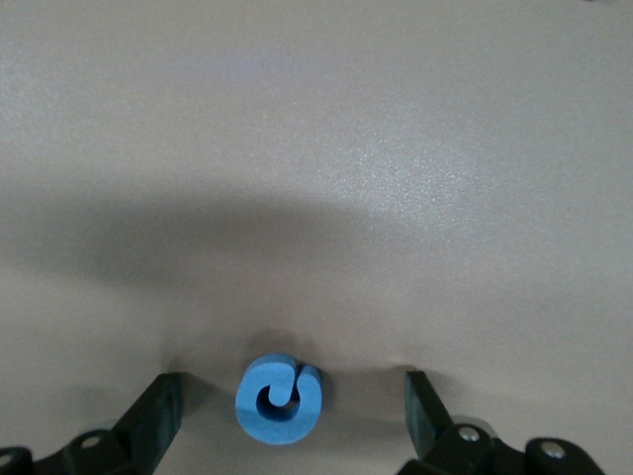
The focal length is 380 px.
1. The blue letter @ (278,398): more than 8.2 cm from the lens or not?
yes
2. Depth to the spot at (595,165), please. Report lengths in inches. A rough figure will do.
6 in
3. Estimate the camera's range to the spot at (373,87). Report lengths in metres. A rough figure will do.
0.14 m
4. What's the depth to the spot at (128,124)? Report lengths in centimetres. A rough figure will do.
13 cm
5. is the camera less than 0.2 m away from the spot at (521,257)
yes
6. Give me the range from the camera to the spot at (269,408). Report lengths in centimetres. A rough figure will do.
14 cm
